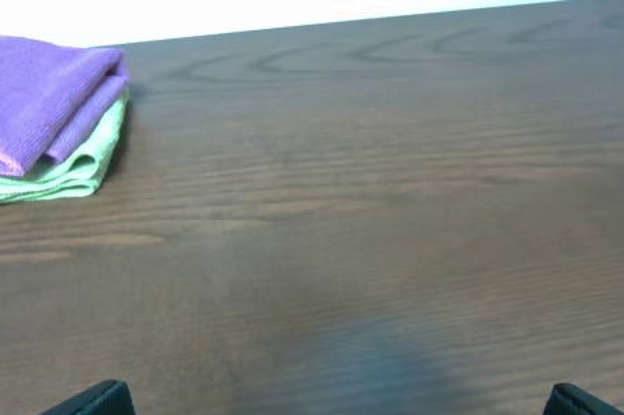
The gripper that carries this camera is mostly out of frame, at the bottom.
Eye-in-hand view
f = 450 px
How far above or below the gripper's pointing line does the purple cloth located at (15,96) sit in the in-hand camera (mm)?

28 millimeters up

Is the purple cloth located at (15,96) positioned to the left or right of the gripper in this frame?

left

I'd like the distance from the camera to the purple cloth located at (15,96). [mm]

334 millimeters

